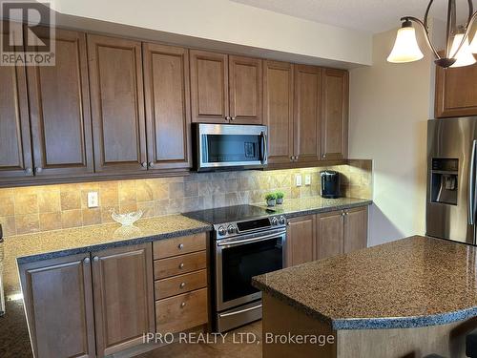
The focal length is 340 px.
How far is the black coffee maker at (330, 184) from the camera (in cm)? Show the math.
Endpoints: (330, 170), (330, 198)
Real size ≈ 31.9 cm
Size in pixels = 198 - 170 = 28 px
Distance = focal length * real size / size in pixels = 340 * 31.9 / 28 = 387.4 cm
